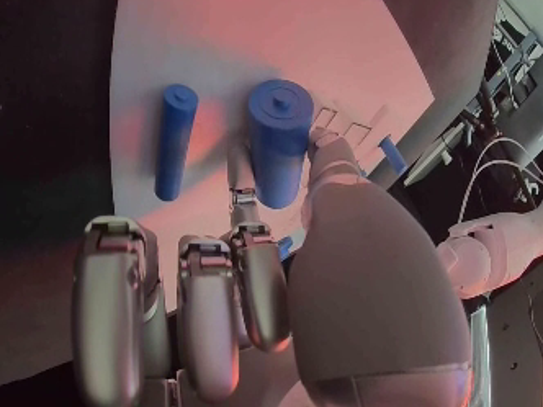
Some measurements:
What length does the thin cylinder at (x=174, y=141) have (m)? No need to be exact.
Maybe 0.05m.
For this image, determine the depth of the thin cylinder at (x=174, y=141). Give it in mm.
Approximately 83mm.
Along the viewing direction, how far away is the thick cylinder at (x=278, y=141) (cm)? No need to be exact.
Around 11cm.
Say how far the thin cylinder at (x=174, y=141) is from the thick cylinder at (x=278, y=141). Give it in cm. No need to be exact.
approx 5cm
